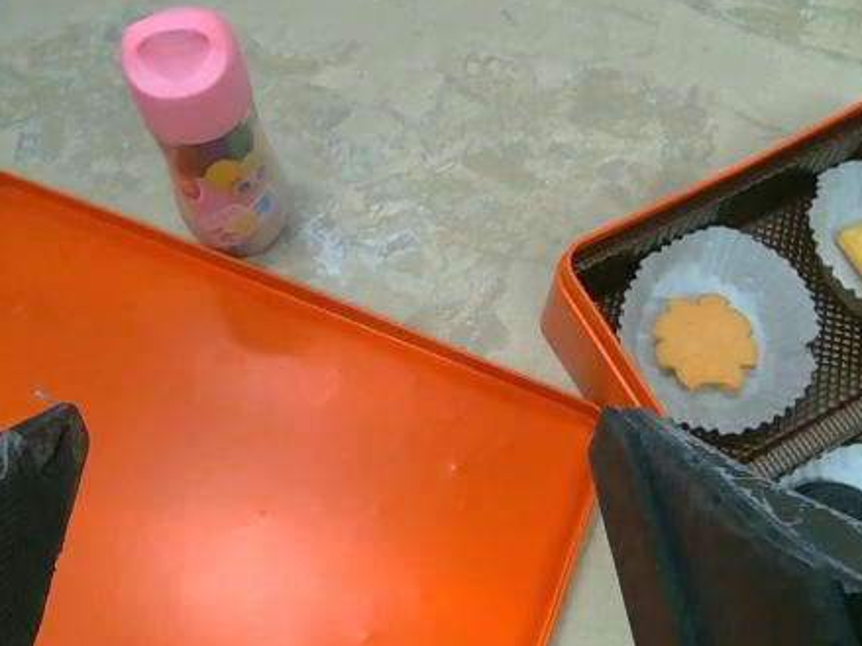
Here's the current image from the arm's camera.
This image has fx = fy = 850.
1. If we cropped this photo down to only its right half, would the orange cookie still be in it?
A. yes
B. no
A.
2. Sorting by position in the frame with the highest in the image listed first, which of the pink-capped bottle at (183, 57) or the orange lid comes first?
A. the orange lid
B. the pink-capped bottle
B.
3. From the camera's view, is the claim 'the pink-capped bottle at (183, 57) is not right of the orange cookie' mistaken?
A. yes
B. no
B.
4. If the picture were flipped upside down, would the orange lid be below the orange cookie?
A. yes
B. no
B.
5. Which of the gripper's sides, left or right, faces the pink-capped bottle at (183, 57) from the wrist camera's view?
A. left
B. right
A.
